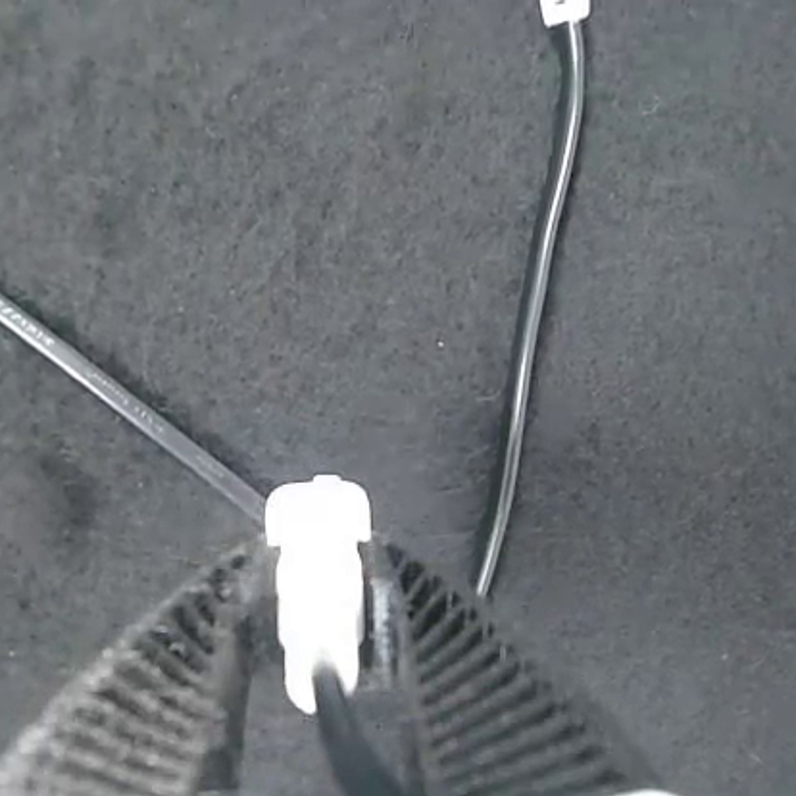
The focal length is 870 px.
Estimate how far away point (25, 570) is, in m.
0.172
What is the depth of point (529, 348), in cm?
16.6
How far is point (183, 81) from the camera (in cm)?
16.1
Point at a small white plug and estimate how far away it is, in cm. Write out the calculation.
Location: (318, 587)
Endpoints: (277, 598), (362, 590)
Size in pixels = sqrt((362 - 277)^2 + (598 - 590)^2) = 85 px
Actual size: about 1.1 cm
Distance = focal length * actual size / size in pixels = 870 * 1.1 / 85 = 11.3 cm
